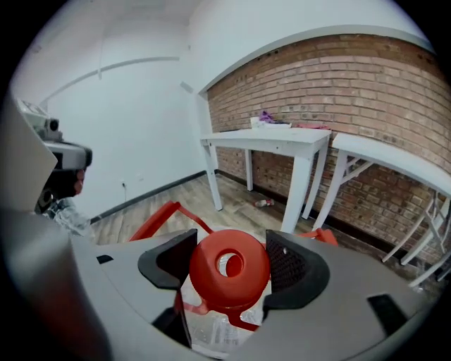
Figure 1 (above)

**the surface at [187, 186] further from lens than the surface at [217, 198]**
yep

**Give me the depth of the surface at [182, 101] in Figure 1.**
1.36 meters

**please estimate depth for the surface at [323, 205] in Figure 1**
0.61 meters

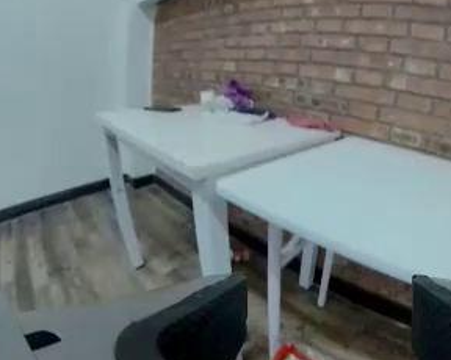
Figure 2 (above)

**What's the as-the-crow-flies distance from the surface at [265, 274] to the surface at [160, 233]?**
0.70 meters

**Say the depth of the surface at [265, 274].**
1.17 meters

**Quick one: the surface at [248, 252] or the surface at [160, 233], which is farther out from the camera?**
the surface at [160, 233]

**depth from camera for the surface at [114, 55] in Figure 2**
1.76 meters

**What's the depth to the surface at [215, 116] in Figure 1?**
1.47 meters

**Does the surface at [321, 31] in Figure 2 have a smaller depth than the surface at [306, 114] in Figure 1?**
nope

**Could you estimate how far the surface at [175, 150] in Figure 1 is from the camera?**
1.56 meters

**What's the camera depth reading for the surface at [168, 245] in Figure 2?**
1.43 meters

